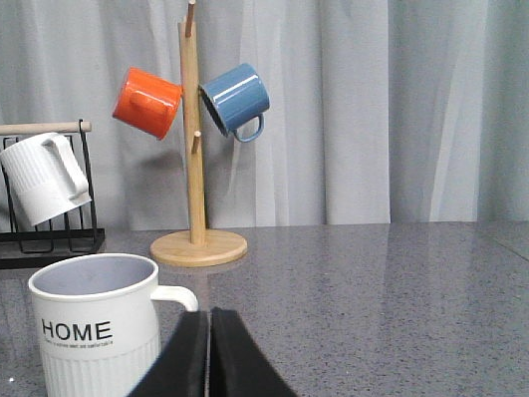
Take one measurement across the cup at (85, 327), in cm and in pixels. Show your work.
True span ≈ 10.1 cm
Opposite edges: (44, 379), (143, 256)
Span in the image = √((143 - 44)² + (379 - 256)²) = 158 px
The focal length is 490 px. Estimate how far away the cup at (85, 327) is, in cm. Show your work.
Depth = focal length × true span / span in the image = 490 × 10.1 / 158 = 31.3 cm
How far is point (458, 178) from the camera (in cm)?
75.7
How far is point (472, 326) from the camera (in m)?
0.441
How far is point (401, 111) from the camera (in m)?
0.744
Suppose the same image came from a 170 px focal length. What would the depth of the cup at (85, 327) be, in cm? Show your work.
Depth = focal length × true span / span in the image = 170 × 10.1 / 158 = 10.9 cm
